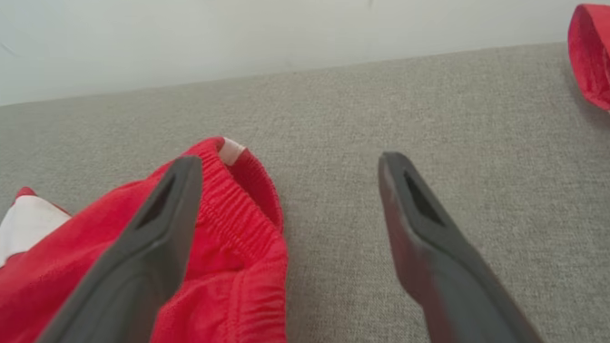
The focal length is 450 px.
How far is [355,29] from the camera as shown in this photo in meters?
0.498

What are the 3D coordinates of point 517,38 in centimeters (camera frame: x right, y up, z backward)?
(22.6, 14.1, -45.9)

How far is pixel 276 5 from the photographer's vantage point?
0.502 meters

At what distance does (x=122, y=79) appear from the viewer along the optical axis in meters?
0.636

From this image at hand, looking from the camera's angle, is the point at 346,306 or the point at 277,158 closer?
the point at 346,306

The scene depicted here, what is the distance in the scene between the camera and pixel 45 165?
352 millimetres

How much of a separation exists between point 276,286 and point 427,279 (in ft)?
0.265

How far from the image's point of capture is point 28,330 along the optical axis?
7.08 inches

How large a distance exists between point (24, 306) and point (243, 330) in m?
0.094

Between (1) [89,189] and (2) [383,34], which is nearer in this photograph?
(1) [89,189]

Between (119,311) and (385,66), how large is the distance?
32.6cm

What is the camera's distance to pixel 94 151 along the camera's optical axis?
350mm

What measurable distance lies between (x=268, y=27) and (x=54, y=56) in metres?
0.348

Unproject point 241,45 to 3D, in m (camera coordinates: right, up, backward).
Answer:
(-0.080, 0.159, -0.551)

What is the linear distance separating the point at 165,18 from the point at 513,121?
44.7 cm

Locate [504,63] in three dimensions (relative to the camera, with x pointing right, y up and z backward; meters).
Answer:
(0.145, 0.078, -0.317)

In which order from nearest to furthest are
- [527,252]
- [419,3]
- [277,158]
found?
[527,252] → [277,158] → [419,3]

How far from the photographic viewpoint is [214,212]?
17.7cm

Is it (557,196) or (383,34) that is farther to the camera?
(383,34)

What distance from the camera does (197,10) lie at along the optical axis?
20.84 inches

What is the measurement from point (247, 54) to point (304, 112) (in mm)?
269

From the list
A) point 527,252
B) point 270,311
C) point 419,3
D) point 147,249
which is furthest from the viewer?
point 419,3

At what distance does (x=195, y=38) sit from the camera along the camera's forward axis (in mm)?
559
